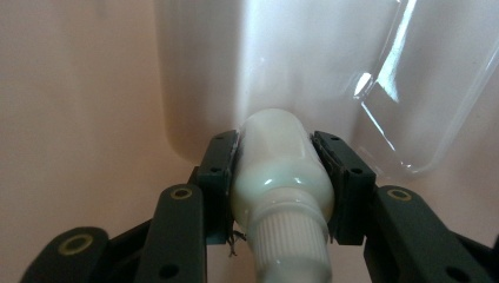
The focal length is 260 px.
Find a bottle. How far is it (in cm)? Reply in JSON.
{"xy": [281, 191], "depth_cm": 7.0}
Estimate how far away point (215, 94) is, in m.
0.127
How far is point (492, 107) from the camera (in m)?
0.116
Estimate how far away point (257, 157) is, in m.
0.078
